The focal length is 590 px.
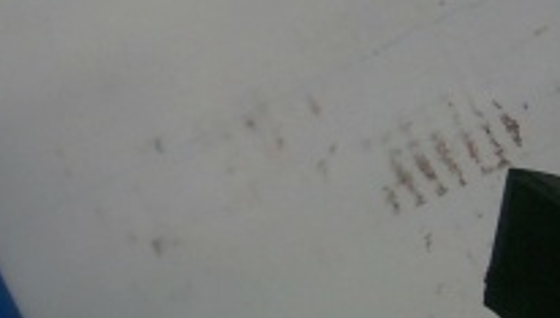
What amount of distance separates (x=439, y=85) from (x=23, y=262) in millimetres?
227

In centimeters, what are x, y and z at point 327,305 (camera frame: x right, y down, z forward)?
(2.2, 7.4, 30.8)

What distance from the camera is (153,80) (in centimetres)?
28.9

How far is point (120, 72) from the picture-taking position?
28.6 cm

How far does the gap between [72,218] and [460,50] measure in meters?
0.21

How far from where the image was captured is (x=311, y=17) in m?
0.30

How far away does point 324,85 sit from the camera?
30.1cm

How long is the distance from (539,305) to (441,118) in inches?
8.70

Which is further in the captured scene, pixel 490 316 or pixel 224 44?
pixel 490 316

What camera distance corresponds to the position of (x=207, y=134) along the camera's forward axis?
0.965 ft

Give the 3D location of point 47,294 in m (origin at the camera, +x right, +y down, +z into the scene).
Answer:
(-0.119, 0.071, 0.288)

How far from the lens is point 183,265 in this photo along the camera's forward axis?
11.68 inches

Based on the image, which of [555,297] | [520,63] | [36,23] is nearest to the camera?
[555,297]

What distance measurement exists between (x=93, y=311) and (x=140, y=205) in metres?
0.06

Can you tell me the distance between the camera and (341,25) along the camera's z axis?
300 millimetres

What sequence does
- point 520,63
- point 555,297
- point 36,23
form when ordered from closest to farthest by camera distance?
1. point 555,297
2. point 36,23
3. point 520,63

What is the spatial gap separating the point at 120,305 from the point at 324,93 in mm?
149

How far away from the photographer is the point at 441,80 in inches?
12.13

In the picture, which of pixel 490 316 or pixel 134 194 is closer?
pixel 134 194

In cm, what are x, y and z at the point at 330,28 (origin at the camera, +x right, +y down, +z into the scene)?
(2.3, -6.4, 29.9)

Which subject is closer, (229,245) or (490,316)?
(229,245)

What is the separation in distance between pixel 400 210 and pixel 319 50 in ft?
0.29

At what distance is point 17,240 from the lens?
0.28m
